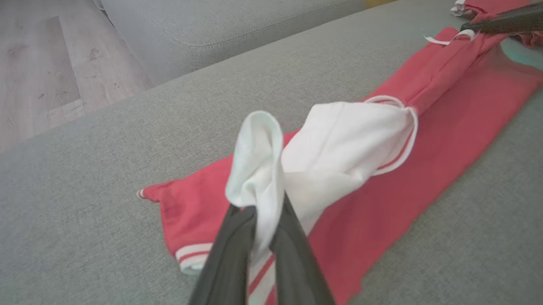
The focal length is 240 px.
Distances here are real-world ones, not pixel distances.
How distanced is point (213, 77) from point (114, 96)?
0.802 metres

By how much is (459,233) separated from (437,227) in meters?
0.017

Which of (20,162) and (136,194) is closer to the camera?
(136,194)

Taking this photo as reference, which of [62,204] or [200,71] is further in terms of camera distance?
[200,71]

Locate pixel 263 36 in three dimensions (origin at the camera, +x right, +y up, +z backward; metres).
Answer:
(-0.018, 0.248, -0.510)

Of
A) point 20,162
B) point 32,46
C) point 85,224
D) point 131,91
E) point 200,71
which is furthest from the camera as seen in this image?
point 32,46

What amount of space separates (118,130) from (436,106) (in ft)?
1.097

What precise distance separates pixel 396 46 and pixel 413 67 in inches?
3.81

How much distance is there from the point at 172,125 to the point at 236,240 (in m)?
0.210

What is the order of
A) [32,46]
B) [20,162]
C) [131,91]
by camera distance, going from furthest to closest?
[32,46]
[131,91]
[20,162]

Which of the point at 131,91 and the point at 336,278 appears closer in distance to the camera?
the point at 336,278

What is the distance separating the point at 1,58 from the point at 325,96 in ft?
5.957

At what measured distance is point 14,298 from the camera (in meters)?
0.143

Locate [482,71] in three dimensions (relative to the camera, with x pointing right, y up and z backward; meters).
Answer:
(0.248, 0.096, -0.282)

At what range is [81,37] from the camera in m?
1.264

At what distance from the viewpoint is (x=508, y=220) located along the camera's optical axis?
0.588 ft

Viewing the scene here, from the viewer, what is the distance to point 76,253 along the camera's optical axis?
0.161 m

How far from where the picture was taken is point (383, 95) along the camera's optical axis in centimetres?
23.3

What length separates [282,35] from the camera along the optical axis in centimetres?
53.3

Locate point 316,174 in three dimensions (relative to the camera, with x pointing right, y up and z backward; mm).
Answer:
(20, -10, -109)

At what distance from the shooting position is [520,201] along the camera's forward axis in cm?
18.9

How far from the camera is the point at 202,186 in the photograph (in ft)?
0.548

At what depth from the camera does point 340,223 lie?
6.36 inches
